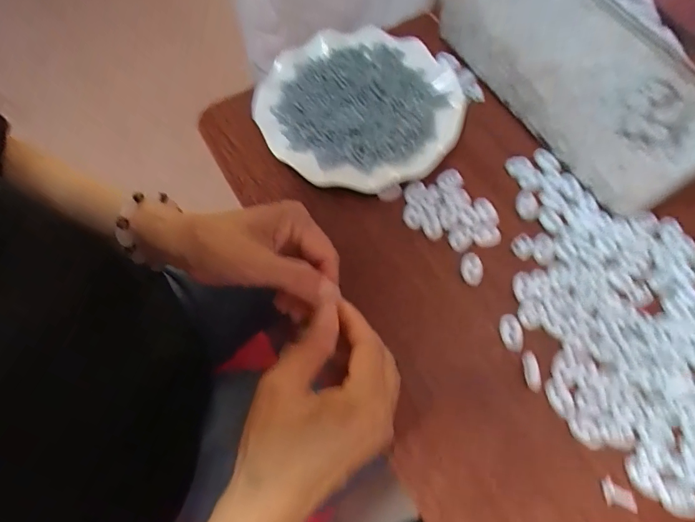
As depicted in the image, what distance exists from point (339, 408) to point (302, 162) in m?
0.226

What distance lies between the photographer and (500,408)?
0.325 m

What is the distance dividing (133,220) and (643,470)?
390mm

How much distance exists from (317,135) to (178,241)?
179mm

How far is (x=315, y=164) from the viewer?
388 millimetres

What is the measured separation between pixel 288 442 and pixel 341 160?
24.7cm

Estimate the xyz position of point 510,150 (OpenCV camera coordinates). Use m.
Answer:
(0.152, -0.103, 0.411)

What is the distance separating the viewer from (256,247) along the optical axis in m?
0.278

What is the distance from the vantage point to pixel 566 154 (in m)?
0.386

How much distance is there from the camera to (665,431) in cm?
30.8

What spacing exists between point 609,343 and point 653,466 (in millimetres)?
86

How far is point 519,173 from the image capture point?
15.69 inches

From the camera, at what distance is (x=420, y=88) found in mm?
422

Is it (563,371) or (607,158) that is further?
(607,158)

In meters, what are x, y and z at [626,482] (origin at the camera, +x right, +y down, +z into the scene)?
(0.189, 0.150, 0.297)

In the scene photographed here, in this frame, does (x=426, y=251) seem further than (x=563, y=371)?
Yes

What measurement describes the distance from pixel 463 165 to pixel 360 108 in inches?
4.35

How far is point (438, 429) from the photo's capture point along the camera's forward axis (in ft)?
1.051

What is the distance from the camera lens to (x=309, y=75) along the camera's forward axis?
434 mm

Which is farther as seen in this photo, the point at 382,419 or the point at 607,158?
the point at 607,158

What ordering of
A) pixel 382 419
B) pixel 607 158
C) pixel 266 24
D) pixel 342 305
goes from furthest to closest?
1. pixel 266 24
2. pixel 607 158
3. pixel 342 305
4. pixel 382 419

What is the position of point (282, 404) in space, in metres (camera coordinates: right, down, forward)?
(-0.035, 0.077, 0.237)

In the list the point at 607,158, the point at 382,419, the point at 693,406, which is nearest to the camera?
the point at 382,419
